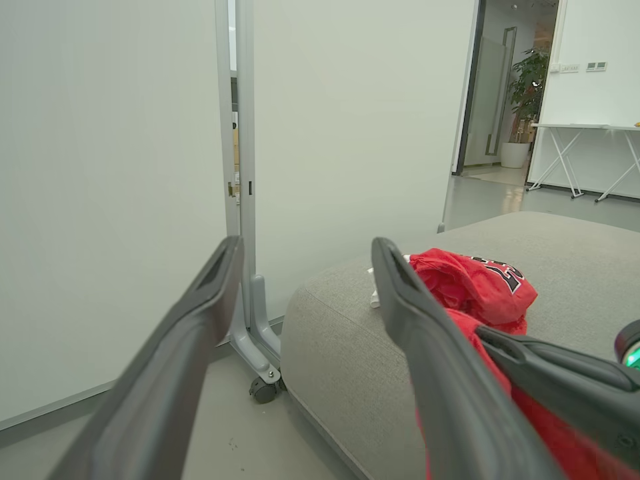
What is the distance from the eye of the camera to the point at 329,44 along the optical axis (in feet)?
2.788

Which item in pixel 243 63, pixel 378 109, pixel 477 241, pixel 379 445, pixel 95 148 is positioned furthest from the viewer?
pixel 378 109

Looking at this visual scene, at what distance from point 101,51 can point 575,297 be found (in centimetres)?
94.0

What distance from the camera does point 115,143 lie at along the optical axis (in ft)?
1.929

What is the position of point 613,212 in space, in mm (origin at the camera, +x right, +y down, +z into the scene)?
(2654, -251, 3026)

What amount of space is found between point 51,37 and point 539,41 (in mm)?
6063

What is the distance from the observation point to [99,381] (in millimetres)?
686

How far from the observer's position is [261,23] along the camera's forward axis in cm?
71.6

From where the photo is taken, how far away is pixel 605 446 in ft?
0.403

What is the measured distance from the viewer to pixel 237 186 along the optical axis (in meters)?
0.788

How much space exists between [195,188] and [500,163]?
5.630 metres

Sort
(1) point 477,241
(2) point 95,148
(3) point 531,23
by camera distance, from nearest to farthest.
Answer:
(2) point 95,148, (1) point 477,241, (3) point 531,23

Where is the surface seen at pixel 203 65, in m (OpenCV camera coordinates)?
(-0.245, -0.370, 0.656)

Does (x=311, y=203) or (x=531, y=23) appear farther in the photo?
(x=531, y=23)

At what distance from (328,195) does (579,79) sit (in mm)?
3795

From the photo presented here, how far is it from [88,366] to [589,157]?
440.1cm

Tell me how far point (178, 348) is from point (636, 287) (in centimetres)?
86.0

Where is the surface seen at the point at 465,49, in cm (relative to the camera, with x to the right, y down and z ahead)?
(55.9, -73.3, 124.9)

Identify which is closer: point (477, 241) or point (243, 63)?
point (243, 63)

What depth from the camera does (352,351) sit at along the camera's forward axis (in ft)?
1.717

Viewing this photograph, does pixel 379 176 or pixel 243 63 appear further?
pixel 379 176

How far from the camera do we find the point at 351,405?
0.518 meters

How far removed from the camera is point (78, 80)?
52.2 cm
